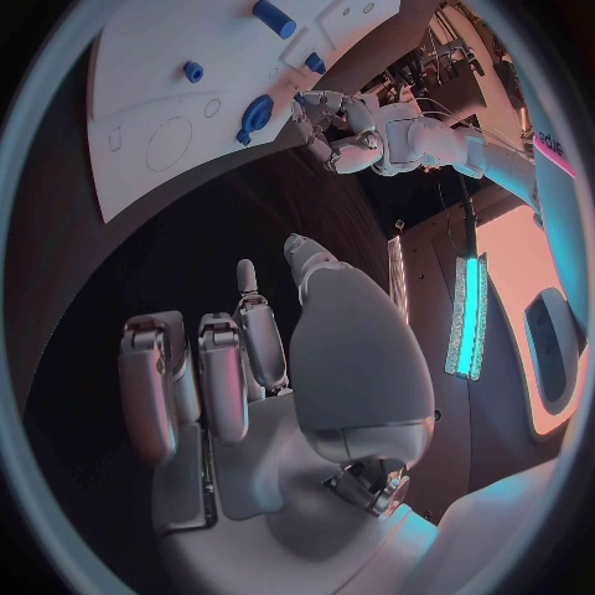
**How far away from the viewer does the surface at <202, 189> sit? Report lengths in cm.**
around 27.2 centimetres

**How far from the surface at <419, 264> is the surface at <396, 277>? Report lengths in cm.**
around 42.0 centimetres

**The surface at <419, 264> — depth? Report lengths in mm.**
around 2134 millimetres

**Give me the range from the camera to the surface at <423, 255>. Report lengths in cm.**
around 214.3 centimetres

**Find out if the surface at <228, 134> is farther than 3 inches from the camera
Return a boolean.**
true

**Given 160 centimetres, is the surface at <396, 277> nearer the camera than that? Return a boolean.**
false

